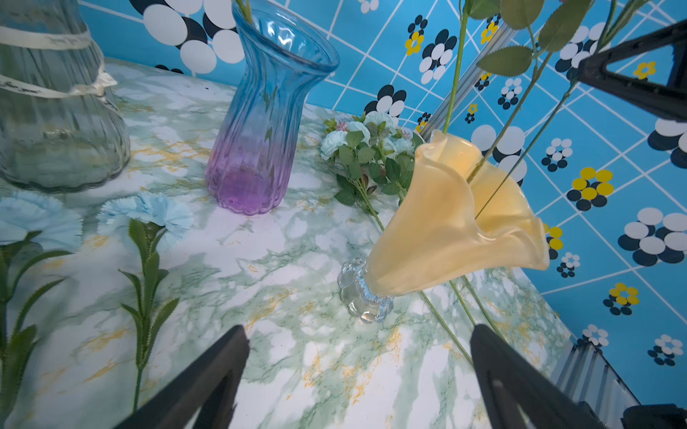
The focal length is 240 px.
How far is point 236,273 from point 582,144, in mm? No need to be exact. 819
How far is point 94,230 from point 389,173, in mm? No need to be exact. 455
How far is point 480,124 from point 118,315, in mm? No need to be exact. 917
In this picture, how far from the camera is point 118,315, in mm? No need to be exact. 215
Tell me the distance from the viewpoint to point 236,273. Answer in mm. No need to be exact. 286
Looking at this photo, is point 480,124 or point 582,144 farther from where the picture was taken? point 480,124
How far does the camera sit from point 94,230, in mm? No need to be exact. 244
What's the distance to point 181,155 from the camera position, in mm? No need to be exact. 345
